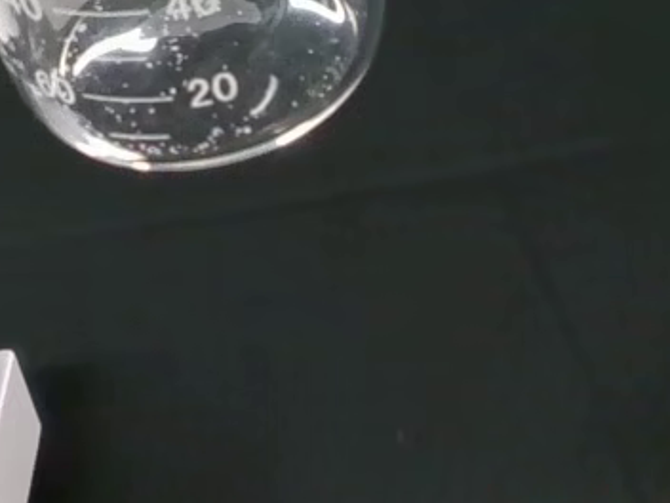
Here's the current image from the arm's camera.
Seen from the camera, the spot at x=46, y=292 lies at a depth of 0.634m.
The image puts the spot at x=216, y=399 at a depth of 0.553m.
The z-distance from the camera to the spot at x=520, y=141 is 0.710m.
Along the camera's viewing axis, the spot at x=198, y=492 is 0.507m out.
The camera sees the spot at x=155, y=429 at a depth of 0.541m.
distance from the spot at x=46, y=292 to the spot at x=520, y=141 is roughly 0.295m
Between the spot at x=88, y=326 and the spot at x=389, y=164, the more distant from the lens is the spot at x=389, y=164.
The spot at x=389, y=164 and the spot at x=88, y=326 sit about 0.211m from each other.
